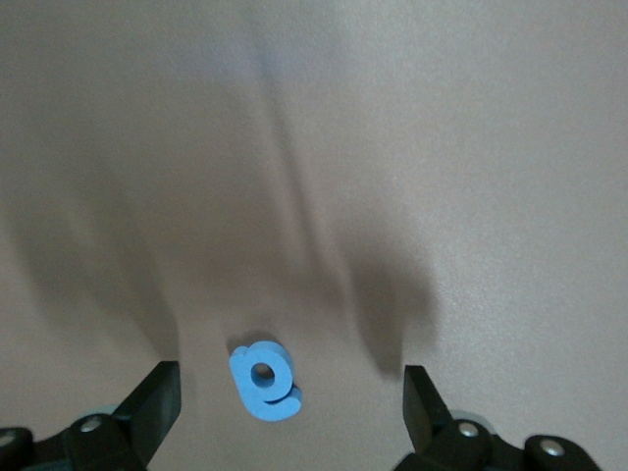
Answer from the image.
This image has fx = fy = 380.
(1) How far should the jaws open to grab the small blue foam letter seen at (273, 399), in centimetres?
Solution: ~2.3 cm
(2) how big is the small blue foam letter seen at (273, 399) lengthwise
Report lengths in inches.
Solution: ~1.3 in
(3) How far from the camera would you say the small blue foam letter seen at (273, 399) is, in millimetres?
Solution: ~155 mm
